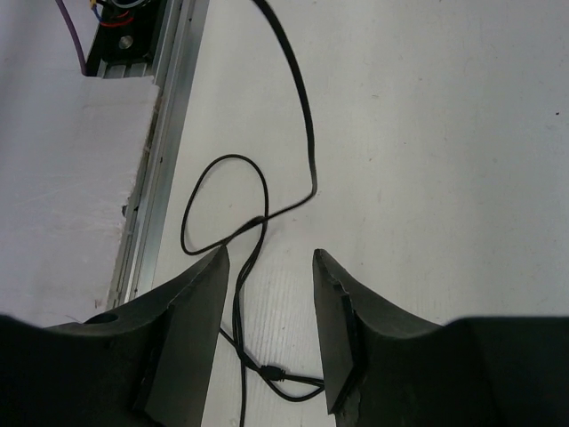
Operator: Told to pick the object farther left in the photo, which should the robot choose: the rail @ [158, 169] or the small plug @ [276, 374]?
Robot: The rail
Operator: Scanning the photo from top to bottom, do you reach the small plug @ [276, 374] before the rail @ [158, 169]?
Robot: No
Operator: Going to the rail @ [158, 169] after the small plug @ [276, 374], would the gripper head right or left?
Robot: Left
